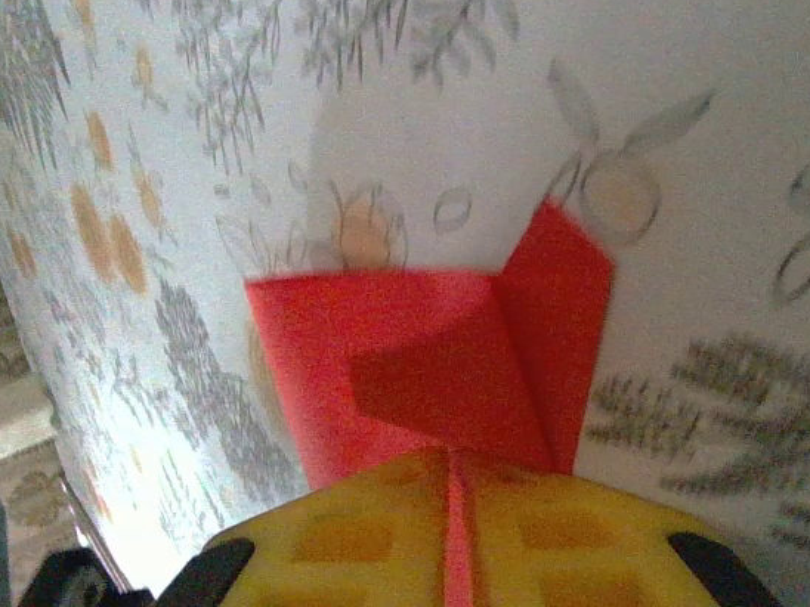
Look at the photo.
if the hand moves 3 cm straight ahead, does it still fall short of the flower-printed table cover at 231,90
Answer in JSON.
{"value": true}
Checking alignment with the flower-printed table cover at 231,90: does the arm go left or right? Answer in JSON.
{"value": "left"}
